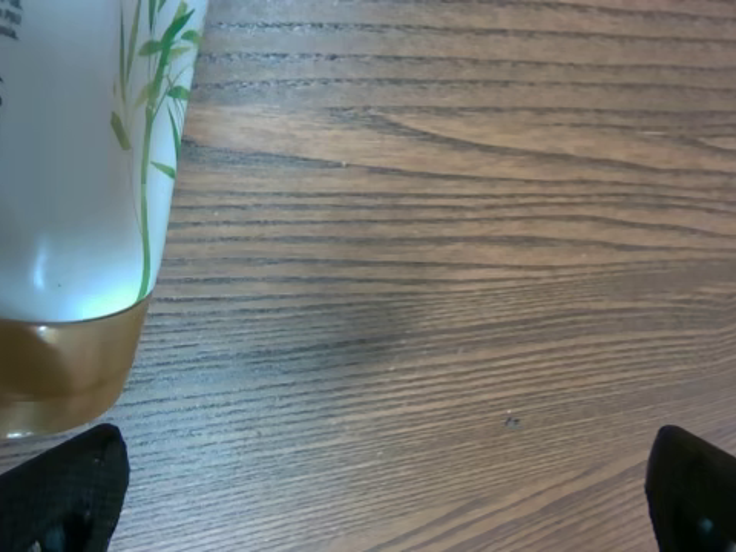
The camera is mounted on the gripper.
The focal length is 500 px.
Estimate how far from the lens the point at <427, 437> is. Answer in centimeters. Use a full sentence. The point at <427, 437> appears at a camera distance of 19.9 cm.
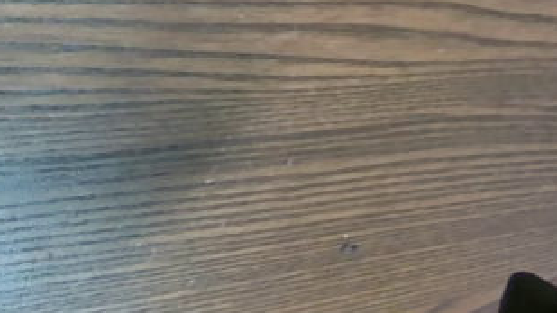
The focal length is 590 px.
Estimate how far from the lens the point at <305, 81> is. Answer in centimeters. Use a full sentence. The point at <305, 81> appears at a camera distance of 17.8 cm.
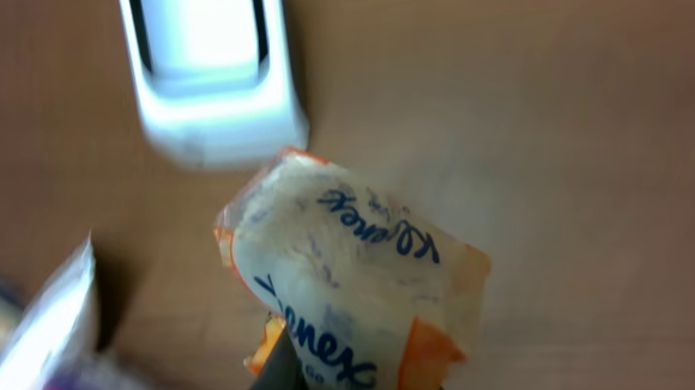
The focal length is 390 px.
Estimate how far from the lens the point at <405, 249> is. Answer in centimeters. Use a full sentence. The point at <405, 249> appears at a camera distance of 7.9 cm.
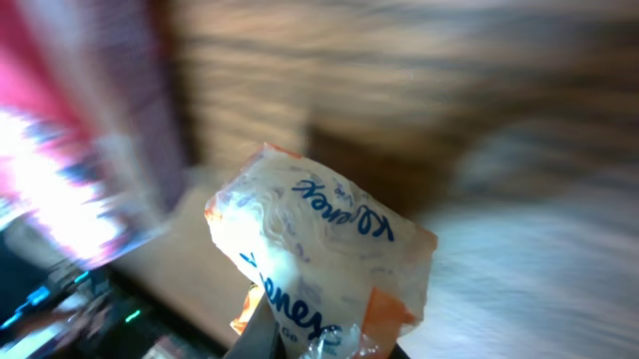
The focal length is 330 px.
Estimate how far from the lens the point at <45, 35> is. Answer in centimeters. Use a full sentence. The point at <45, 35> appears at a camera distance of 6.5 cm.
